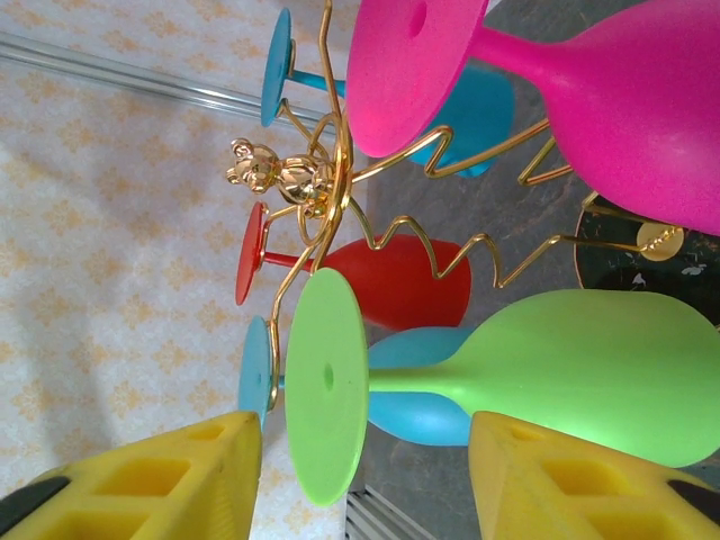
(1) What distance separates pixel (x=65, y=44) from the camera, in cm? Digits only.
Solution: 70.0
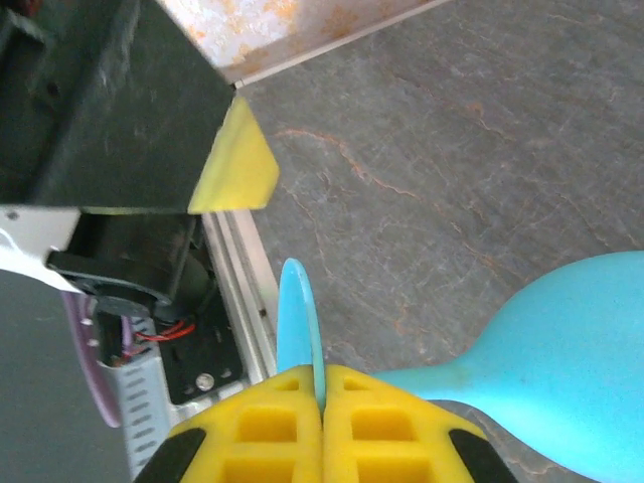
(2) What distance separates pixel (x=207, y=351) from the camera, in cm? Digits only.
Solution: 35.2
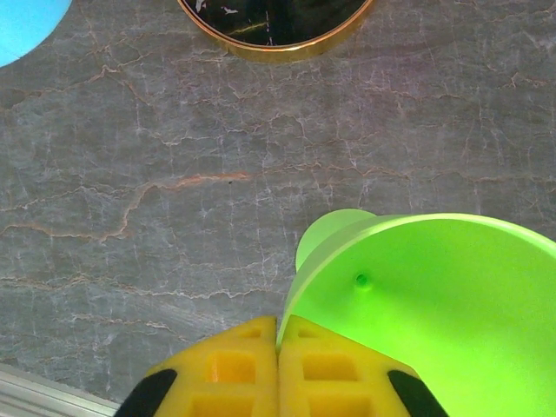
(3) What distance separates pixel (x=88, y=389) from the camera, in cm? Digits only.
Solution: 25.7
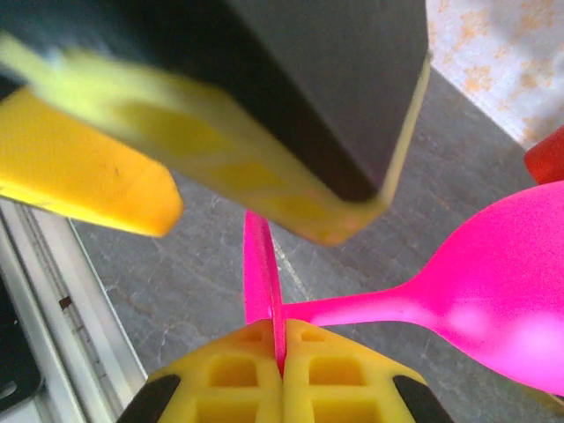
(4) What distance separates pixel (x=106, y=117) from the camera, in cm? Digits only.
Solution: 3.6
